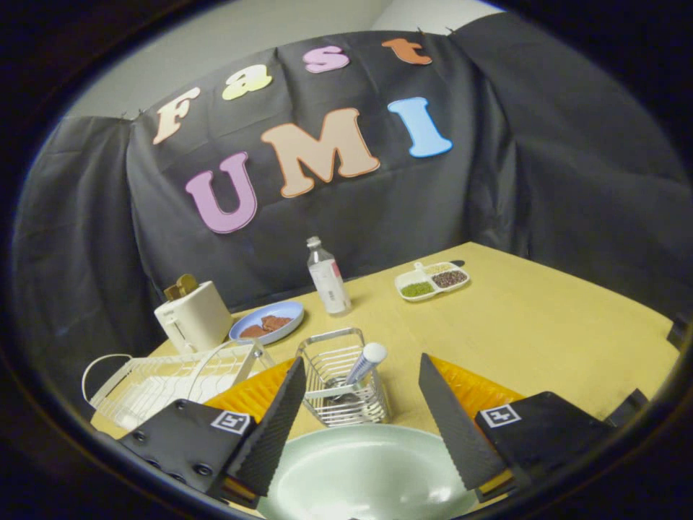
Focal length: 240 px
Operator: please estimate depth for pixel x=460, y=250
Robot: I'd estimate 629 mm.
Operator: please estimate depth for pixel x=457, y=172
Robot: I'd estimate 680 mm.
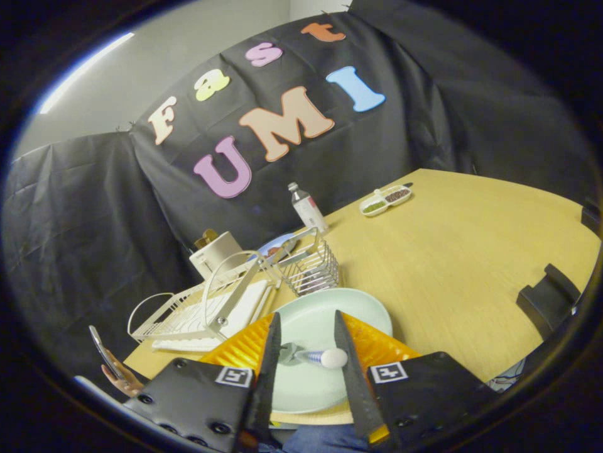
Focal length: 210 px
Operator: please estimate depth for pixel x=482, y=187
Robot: I'd estimate 306 mm.
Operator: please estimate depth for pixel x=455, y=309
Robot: I'd estimate 155 mm.
